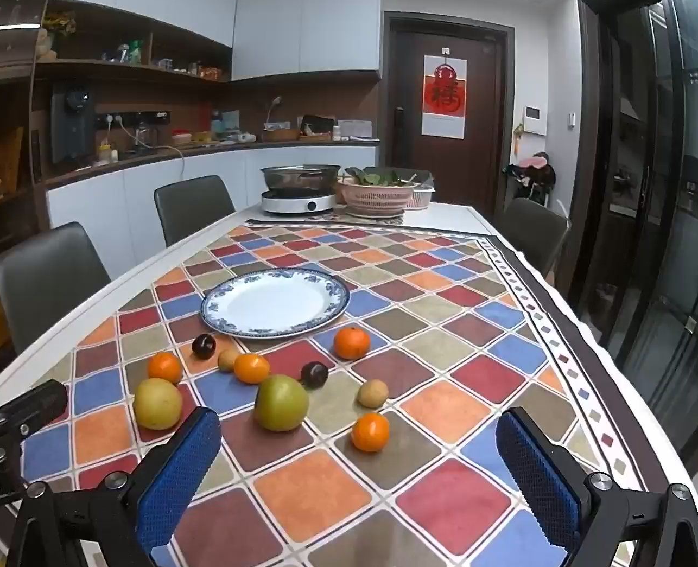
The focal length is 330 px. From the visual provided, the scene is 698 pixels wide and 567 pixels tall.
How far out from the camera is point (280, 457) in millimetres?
241

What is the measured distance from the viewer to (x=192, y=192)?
3.552ft

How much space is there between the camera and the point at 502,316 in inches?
18.30

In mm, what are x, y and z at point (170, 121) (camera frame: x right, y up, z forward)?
(-1158, 1077, 1774)

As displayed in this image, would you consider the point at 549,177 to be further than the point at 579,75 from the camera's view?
Yes

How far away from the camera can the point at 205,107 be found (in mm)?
2148

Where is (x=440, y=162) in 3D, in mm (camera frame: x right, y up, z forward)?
(702, 947, 2411)

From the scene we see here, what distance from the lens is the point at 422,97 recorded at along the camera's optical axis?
2.236 meters

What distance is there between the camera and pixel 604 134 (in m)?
1.395

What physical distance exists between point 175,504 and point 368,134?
2.427 m

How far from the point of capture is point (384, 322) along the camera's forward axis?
17.48 inches

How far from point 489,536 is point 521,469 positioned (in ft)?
0.506

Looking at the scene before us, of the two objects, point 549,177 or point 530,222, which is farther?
point 549,177

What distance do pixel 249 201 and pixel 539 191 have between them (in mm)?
1987

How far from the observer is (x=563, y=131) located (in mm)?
1713

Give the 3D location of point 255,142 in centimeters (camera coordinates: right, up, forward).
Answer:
(-66.0, 99.9, 215.6)

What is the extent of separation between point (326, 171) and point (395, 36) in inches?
77.56

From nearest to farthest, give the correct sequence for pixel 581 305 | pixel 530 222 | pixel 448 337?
pixel 448 337, pixel 530 222, pixel 581 305

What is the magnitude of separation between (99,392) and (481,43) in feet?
9.619

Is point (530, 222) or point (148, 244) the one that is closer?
point (530, 222)

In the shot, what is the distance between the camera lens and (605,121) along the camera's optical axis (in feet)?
4.458

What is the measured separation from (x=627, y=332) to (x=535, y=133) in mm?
1602

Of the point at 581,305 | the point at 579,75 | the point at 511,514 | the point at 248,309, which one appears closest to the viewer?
the point at 511,514
